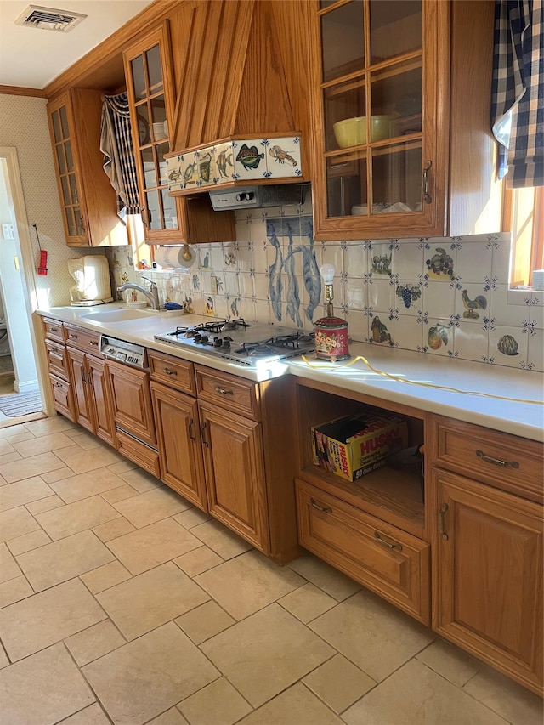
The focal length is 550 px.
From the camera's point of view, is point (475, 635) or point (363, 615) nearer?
point (475, 635)

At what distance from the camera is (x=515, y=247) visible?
69.7 inches

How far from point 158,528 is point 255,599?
74 centimetres

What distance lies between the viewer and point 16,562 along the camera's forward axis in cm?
244

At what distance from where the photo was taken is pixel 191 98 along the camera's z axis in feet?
8.16

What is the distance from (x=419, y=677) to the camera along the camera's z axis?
169 cm

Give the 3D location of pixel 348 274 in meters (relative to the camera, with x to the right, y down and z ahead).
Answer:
(0.33, -0.38, 2.37)

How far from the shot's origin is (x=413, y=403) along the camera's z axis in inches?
63.5

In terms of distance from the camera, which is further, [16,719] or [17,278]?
[17,278]

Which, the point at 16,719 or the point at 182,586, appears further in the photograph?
the point at 182,586

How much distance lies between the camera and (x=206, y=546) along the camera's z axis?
247 centimetres

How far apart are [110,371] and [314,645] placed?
1.94 meters

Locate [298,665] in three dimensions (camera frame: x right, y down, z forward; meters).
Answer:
(0.09, 0.98, 1.77)

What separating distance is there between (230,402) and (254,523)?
1.68ft

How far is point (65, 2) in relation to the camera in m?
2.54

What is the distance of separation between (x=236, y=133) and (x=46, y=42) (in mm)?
1634

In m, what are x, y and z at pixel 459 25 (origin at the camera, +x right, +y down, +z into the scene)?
(0.52, -0.94, 1.53)

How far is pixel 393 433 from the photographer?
2.18m

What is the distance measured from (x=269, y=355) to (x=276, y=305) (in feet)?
2.25

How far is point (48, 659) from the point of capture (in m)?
1.87

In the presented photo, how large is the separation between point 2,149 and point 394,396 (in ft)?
11.7

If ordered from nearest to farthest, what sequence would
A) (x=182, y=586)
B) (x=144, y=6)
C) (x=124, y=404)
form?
(x=182, y=586), (x=144, y=6), (x=124, y=404)

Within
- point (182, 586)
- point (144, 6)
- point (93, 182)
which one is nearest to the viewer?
point (182, 586)
